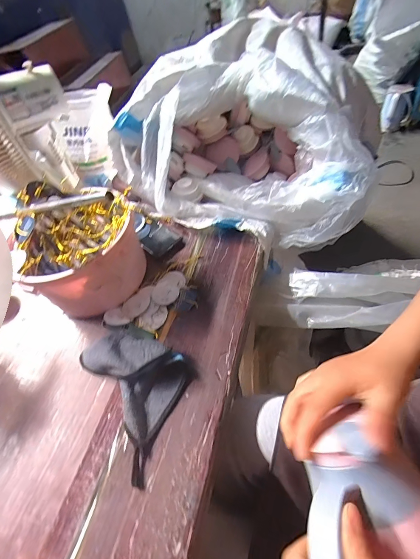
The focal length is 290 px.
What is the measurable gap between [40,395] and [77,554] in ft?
0.716

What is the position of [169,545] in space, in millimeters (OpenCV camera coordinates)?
(-45, 294, 323)

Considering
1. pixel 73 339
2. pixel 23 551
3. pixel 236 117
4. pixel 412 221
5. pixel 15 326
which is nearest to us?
pixel 23 551

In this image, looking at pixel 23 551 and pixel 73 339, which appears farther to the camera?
pixel 73 339

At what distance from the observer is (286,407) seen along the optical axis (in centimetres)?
30.4

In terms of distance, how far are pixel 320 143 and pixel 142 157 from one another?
0.355 meters

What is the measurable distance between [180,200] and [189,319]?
31.1 centimetres

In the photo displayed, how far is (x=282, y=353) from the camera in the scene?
632 mm

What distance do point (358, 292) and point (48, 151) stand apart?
0.850 metres

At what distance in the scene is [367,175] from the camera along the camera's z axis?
524 millimetres

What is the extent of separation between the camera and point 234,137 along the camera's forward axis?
0.733 meters

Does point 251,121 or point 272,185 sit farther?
point 251,121

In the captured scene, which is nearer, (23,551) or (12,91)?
(23,551)

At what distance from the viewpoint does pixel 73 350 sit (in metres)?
0.497

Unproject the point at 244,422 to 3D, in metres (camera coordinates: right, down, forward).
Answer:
(0.054, 0.225, 0.461)

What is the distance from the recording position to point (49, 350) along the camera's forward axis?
0.515 metres

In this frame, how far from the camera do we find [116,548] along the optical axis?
33.0 cm

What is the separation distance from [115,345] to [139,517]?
8.61 inches

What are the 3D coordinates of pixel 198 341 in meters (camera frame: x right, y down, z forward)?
(-0.018, 0.100, 0.474)

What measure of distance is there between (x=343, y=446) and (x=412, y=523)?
0.072m

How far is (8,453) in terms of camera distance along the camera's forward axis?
1.362ft

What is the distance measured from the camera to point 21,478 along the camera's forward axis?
1.282 ft

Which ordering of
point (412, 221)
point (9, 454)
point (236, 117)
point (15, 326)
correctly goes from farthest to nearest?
point (412, 221) → point (236, 117) → point (15, 326) → point (9, 454)
